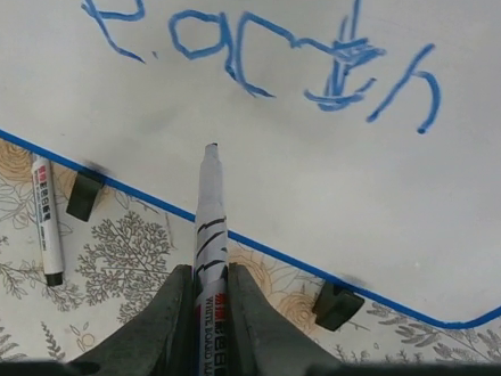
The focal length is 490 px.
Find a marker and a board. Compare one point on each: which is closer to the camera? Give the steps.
Marker: pixel (49, 236), depth ≈ 27.2 cm
Board: pixel (430, 84), depth ≈ 17.6 cm
Compare the depths: 17.6 < 27.2
Closer to the camera: board
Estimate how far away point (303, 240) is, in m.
0.26
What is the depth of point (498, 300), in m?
0.26
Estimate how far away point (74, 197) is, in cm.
25.7
